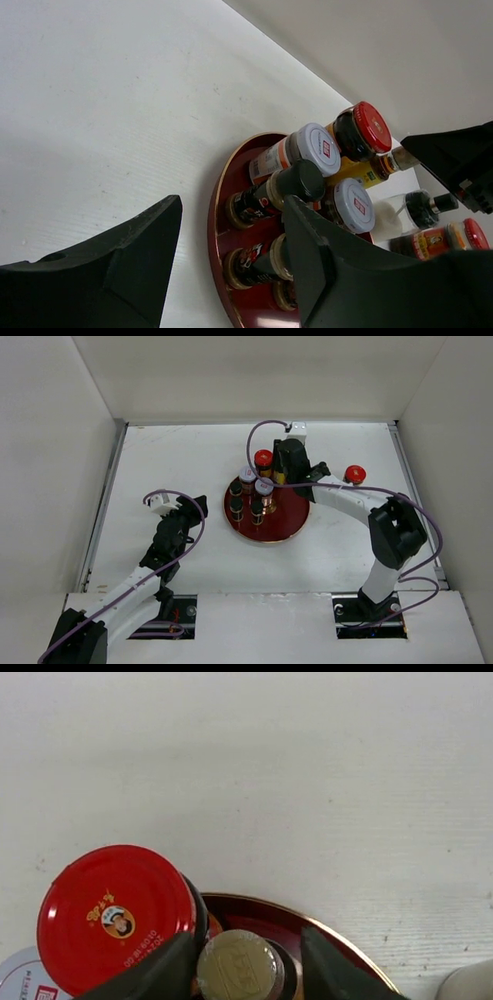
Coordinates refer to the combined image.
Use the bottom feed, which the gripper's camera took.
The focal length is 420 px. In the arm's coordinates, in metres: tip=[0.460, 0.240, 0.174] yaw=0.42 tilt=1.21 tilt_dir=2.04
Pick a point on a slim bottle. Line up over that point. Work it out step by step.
Slim bottle: at (242, 972)
Going straight down, the gripper lands at: (246, 939)
Offset right in the image ~ -0.001 m
Offset up in the image ~ -0.013 m
Image right, in the arm's axes = (cos(yaw), sin(yaw)) = (cos(0.42), sin(0.42)) = (0.913, 0.408)
Image up, in the arm's axes = (-sin(yaw), cos(yaw)) = (-0.408, 0.913)
Move = offset right * image right + offset up * image up = -0.001 * (0.913, 0.408) + (-0.013) * (-0.408, 0.913) = (0.004, -0.012) m
New position = tip + move = (0.460, 0.240) + (0.004, -0.012) = (0.464, 0.228) m
Length of the move = sqrt(0.004**2 + (-0.012)**2) = 0.013 m
Lined up before the move (within 0.02 m)? 0.013 < 0.02, so yes
